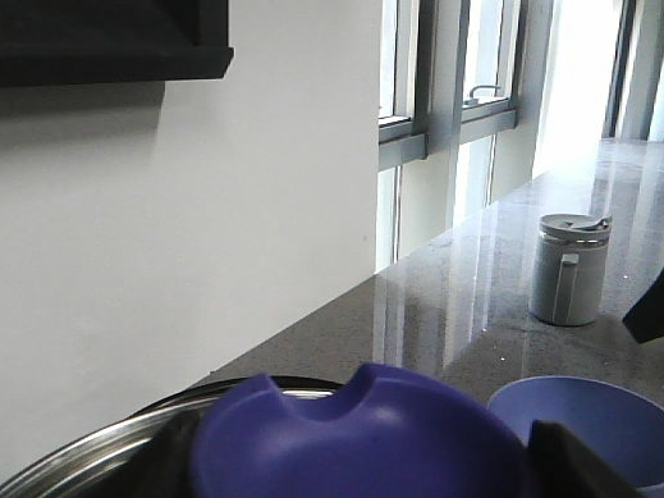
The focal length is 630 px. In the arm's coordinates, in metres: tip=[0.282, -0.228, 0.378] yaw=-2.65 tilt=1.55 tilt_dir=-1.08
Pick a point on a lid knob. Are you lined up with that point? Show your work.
Lid knob: pixel (357, 461)
Going straight down, the gripper lands at: (368, 460)
Gap right in the image ≈ -0.002 m
Gap up in the image ≈ -0.009 m
Image right, in the arm's axes = (cos(yaw), sin(yaw)) = (cos(-2.65), sin(-2.65)) = (-0.882, -0.472)
Image up, in the arm's axes = (-sin(yaw), cos(yaw)) = (0.472, -0.882)
Move = gap right × image right + gap up × image up = -0.002 × (-0.882, -0.472) + (-0.009) × (0.472, -0.882) = (-0.002, 0.009) m
New position = tip + move = (0.282, -0.228) + (-0.002, 0.009) = (0.280, -0.219) m
Length of the move = √((-0.002)² + 0.009²) = 0.009 m
Lined up (within 0.02 m)? 0.009 < 0.02, so yes
